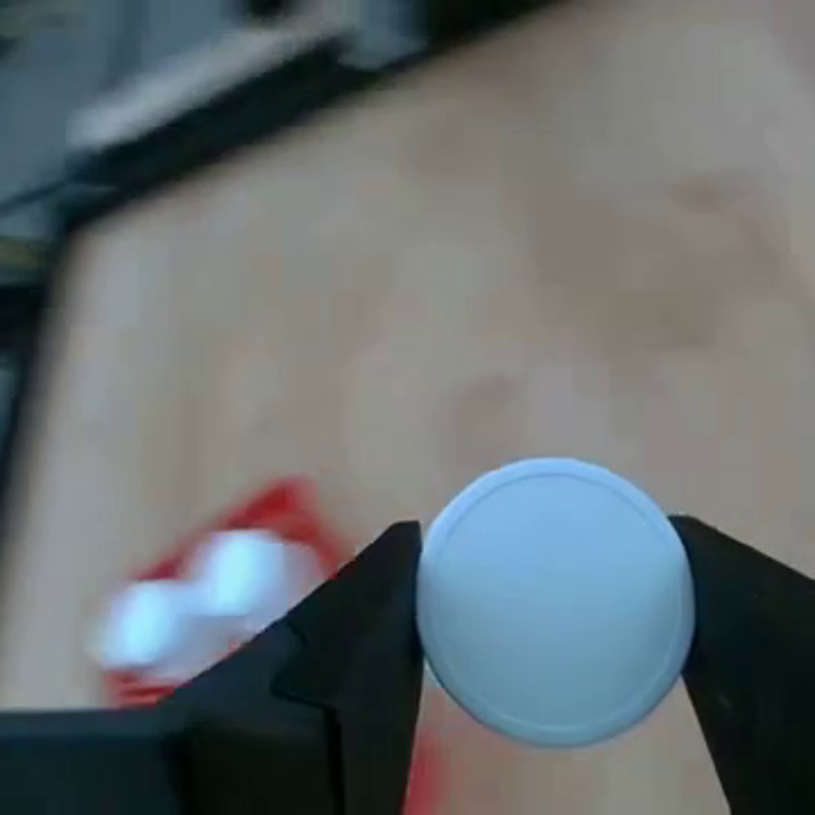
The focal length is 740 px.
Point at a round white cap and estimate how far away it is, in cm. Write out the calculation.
Location: (558, 596)
Edges: (555, 460), (555, 745)
Apparent size = 745 - 460 = 285 px
Physical size ≈ 3.3 cm
Distance from the camera = focal length × physical size / apparent size = 740 × 3.3 / 285 = 8.6 cm
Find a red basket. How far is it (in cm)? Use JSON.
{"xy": [279, 510], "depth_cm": 32.1}
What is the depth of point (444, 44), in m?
0.518
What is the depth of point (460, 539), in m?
0.088
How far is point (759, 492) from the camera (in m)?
0.290
